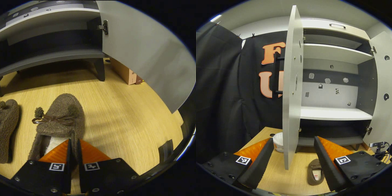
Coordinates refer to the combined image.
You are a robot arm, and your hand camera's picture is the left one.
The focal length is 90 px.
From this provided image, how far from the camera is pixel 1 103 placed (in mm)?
112

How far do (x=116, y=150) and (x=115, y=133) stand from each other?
0.05 m

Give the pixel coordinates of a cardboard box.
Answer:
(124, 72)

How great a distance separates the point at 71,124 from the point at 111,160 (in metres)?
0.10

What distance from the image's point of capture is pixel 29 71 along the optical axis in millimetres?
383

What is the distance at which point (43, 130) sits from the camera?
11.9cm

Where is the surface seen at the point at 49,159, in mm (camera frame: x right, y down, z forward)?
(-50, 83, 65)

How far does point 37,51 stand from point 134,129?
52.0 cm

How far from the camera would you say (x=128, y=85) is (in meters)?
0.36

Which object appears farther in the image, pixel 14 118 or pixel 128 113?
pixel 128 113

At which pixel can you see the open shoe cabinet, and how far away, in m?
(45, 58), 0.194 m

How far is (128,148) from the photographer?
172 mm

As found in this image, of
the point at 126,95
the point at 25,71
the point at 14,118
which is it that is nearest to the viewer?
the point at 14,118

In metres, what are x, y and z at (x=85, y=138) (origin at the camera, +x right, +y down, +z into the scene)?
(-0.023, 0.106, 0.181)

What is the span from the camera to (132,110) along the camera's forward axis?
261 mm

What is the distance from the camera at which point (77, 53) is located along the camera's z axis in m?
0.23

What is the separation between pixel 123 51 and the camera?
158mm

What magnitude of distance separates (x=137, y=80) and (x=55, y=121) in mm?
362

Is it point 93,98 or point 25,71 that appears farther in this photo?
point 25,71
